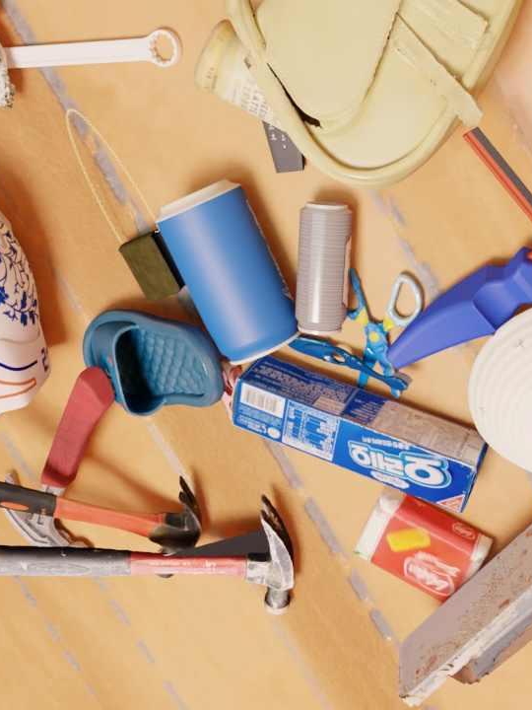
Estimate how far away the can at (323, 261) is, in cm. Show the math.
Endpoints: (327, 203), (320, 335)
Actual size ≈ 11.1 cm
Apparent size = √((327 - 320)² + (335 - 203)²) = 132 px
Focal length ≈ 900 px
Depth = focal length · actual size / apparent size = 900 · 11.1 / 132 = 75.7 cm
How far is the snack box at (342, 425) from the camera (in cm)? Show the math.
Endpoints: (235, 383), (477, 475)
Actual size ≈ 23.0 cm
Apparent size = √((477 - 235)² + (475 - 383)²) = 259 px
Depth = focal length · actual size / apparent size = 900 · 23.0 / 259 = 79.9 cm
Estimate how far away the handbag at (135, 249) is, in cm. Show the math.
Endpoints: (73, 108), (166, 298)
Actual size ≈ 18.8 cm
Apparent size = √((166 - 73)² + (298 - 108)²) = 212 px
Depth = focal length · actual size / apparent size = 900 · 18.8 / 212 = 79.8 cm
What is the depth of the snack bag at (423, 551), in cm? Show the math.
Endpoints: (370, 512), (477, 571)
Actual size ≈ 11.4 cm
Apparent size = √((477 - 370)² + (571 - 512)²) = 122 px
Depth = focal length · actual size / apparent size = 900 · 11.4 / 122 = 84.1 cm
